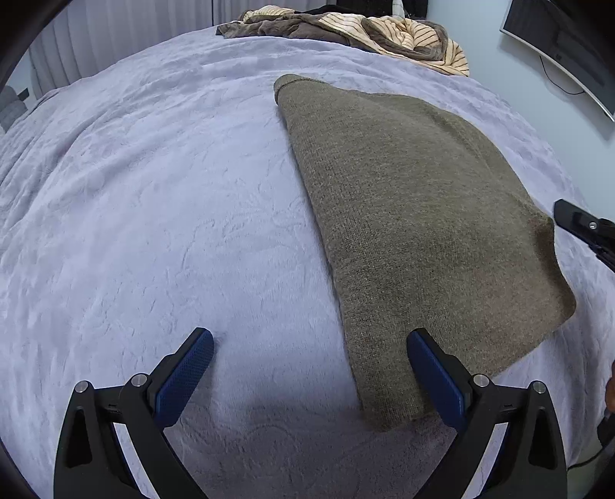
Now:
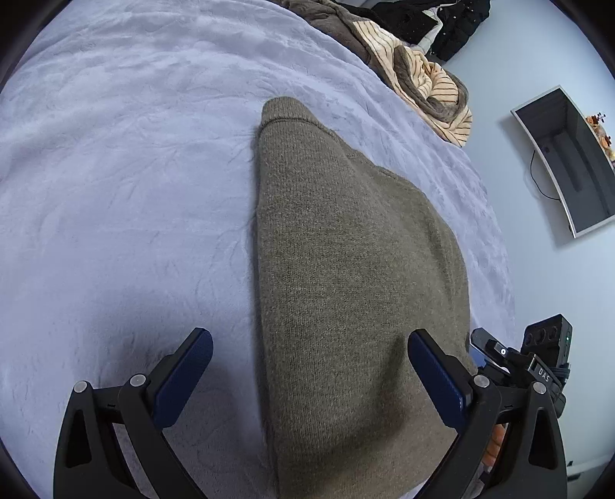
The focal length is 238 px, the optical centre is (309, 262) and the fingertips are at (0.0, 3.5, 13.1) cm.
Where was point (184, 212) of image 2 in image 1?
[242, 155]
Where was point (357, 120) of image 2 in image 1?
[350, 78]
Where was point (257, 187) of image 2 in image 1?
[287, 130]
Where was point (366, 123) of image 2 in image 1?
[358, 78]
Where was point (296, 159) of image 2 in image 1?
[304, 100]
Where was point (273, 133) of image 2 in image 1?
[282, 94]
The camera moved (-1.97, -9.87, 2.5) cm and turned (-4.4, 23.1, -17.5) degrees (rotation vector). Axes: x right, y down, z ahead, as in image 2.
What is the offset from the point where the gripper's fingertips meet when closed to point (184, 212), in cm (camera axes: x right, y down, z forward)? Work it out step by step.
In image 1: (242, 155)
Lens distortion: too large to triangulate
Depth by eye ≈ 11.9 cm
Right of the camera ≈ -7.1 cm
Down from the camera ≈ -2.8 cm
Offset = (right, down, depth) − fingertips = (-7.1, -2.8, 11.9) − (0.0, 3.5, 13.1) = (-7.1, -6.3, -1.2) cm
Is that point where the fingertips would close? no
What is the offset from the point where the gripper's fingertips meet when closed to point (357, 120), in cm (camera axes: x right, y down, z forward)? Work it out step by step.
In image 1: (350, 78)
Lens distortion: too large to triangulate
Depth by eye ≈ 21.8 cm
Right of the camera ≈ 5.1 cm
Down from the camera ≈ -15.2 cm
Offset = (right, down, depth) − fingertips = (5.1, -15.2, 21.8) − (0.0, 3.5, 13.1) = (5.1, -18.7, 8.7) cm
Is that point where the fingertips would close? no
